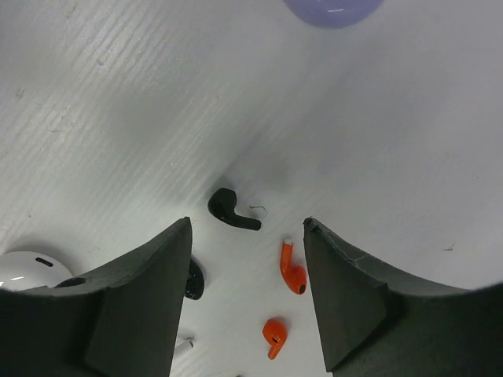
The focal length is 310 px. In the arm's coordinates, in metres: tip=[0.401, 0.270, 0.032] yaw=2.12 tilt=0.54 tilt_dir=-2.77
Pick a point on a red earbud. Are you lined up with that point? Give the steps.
Red earbud: at (294, 275)
Where the gripper would land: (245, 212)
Gap right in the image ≈ 0.028 m
Gap up in the image ≈ -0.041 m
Image right, in the arm's axes = (cos(yaw), sin(yaw)) = (cos(2.12), sin(2.12)) = (-0.522, 0.853)
Image up, in the arm's axes = (-sin(yaw), cos(yaw)) = (-0.853, -0.522)
Move = gap right × image right + gap up × image up = 0.028 × (-0.522, 0.853) + (-0.041) × (-0.853, -0.522) = (0.020, 0.045) m
Goal = tip + move = (0.401, 0.270) + (0.020, 0.045) = (0.421, 0.315) m
Length of the move = √(0.020² + 0.045²) = 0.049 m
Lined up (within 0.02 m)? 0.049 ≥ 0.02, so no
